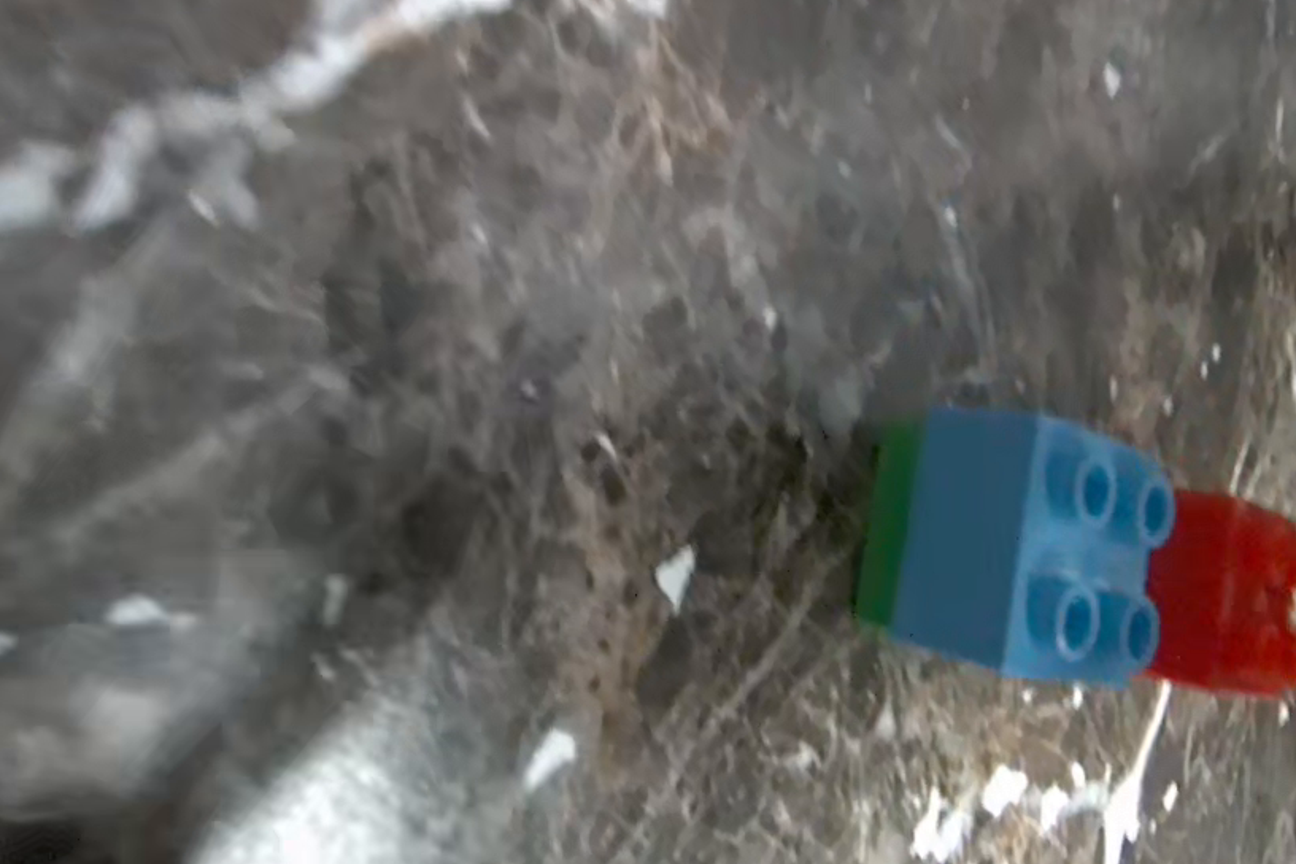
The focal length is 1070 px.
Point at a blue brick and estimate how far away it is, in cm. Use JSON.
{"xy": [1044, 510], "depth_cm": 14.0}
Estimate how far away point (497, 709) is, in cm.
13.1
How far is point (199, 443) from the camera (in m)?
0.107
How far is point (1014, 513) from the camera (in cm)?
14.0
